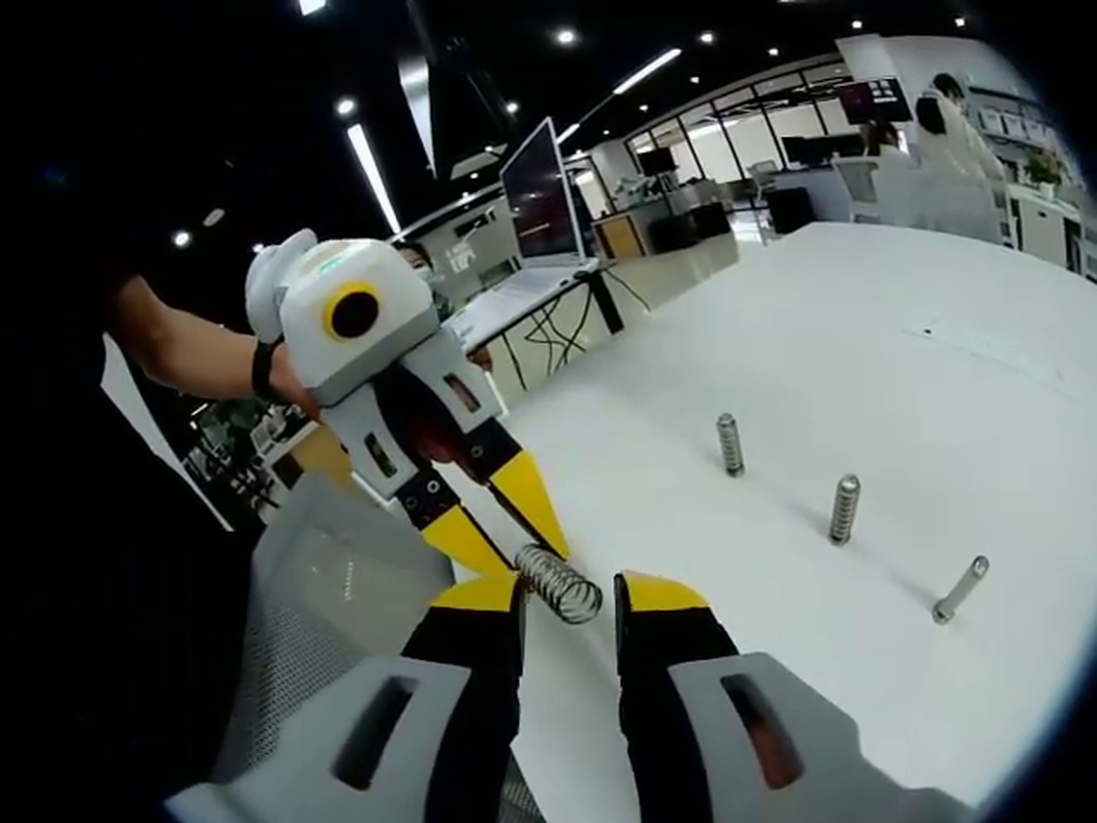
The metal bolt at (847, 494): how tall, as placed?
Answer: roughly 5.9 cm
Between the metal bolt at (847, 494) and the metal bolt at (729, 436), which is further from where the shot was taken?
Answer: the metal bolt at (729, 436)
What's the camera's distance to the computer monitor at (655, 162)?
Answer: roughly 396.9 cm
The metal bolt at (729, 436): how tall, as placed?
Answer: roughly 5.7 cm
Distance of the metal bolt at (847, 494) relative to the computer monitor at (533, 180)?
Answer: roughly 62.0 cm
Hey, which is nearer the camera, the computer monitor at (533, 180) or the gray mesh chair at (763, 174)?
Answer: the computer monitor
